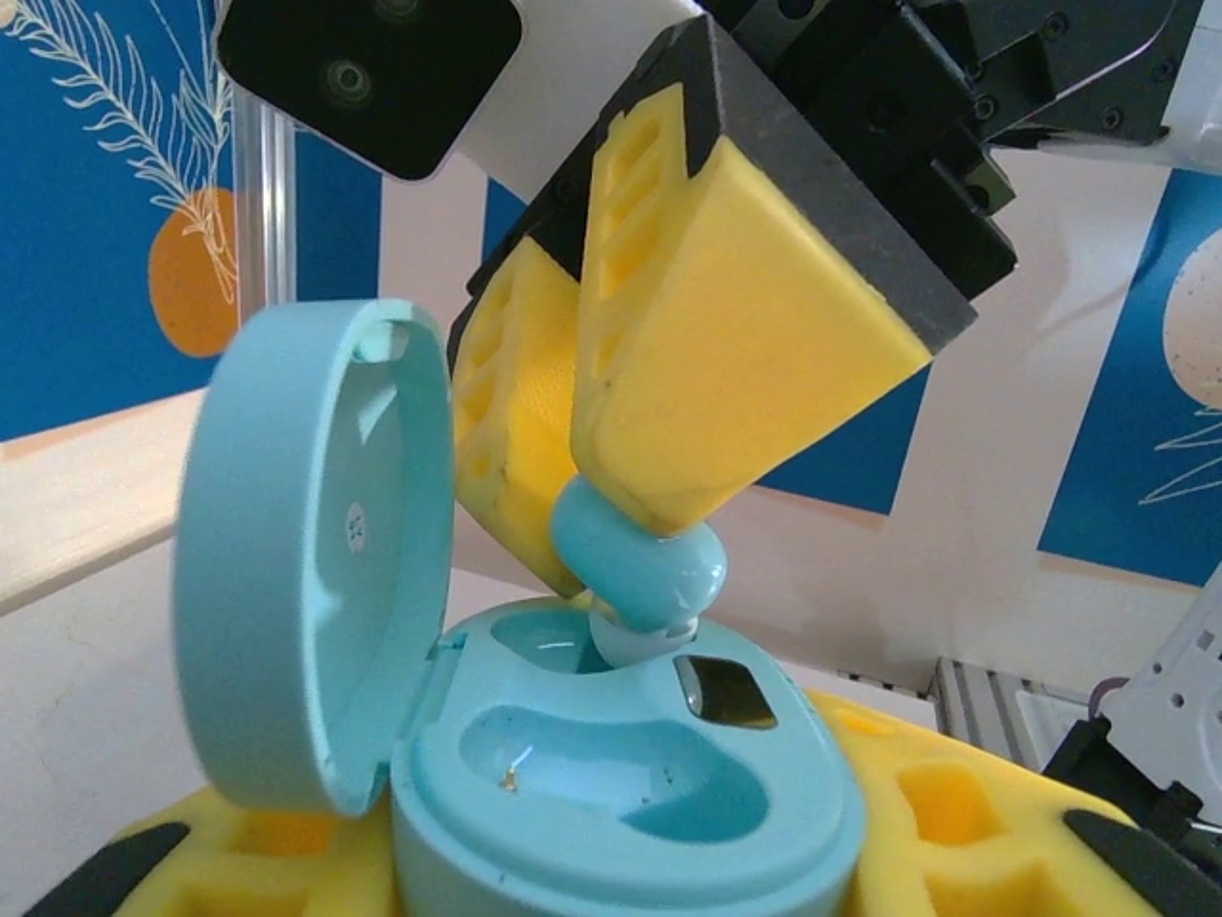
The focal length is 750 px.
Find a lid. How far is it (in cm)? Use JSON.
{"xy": [316, 453], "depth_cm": 5.7}
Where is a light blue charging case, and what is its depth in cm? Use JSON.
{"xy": [680, 782], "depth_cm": 7.3}
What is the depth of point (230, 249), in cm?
73.8
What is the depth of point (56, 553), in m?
0.628
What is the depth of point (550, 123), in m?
0.144
